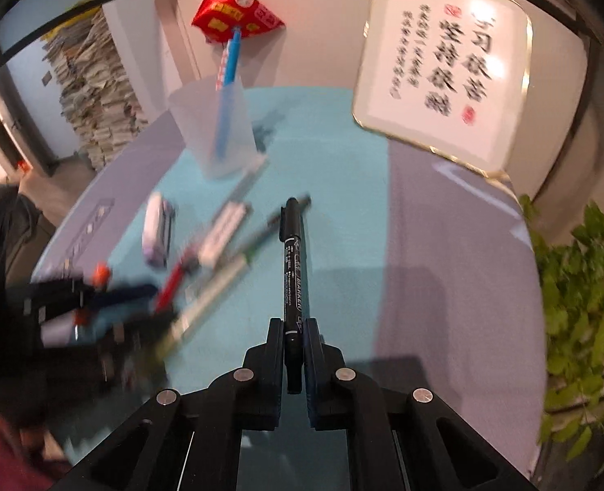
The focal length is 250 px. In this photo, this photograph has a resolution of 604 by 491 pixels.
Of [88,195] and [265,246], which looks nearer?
[265,246]

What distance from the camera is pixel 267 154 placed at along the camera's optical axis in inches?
10.33

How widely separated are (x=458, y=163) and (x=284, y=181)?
192 mm

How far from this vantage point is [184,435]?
0.187 feet

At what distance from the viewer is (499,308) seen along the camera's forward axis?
0.14 metres

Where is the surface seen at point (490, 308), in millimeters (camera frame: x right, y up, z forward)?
(138, -43, 142)

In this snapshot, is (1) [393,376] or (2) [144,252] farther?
(2) [144,252]

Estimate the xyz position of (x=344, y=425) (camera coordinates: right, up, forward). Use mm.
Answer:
(14, -57, 65)

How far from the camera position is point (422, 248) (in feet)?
0.58

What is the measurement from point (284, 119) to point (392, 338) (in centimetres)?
29.3

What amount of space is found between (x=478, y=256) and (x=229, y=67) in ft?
0.90

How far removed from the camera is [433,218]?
192mm

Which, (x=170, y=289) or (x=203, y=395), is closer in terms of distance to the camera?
(x=203, y=395)

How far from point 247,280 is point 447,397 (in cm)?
15.6

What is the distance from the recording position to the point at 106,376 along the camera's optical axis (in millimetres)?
83

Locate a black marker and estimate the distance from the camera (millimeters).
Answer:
(293, 268), 144 millimeters

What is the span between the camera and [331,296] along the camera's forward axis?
16.2 centimetres

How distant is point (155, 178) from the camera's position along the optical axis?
0.27 meters

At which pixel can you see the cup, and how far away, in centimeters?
(220, 132), 20.9 centimeters
